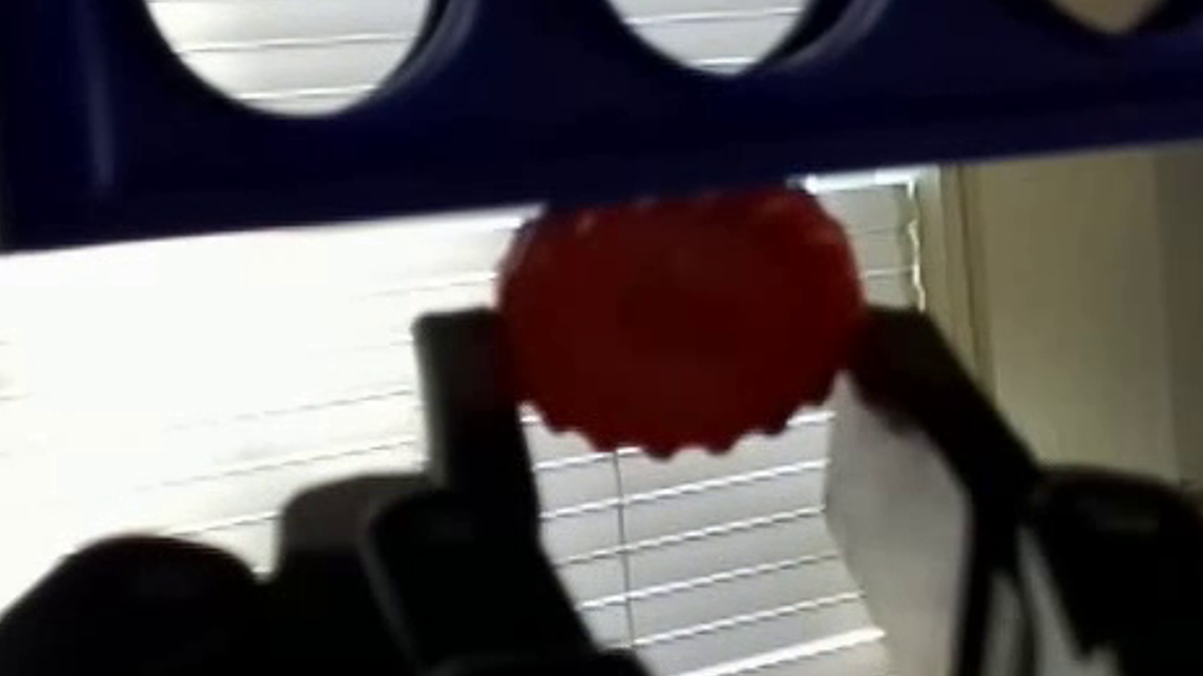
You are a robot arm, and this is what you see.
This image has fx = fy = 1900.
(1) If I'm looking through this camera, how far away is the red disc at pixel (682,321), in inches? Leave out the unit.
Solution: 6.2
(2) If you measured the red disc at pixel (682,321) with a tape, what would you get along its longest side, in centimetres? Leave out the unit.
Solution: 3.1
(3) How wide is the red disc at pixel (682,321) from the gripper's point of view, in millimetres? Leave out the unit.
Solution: 21
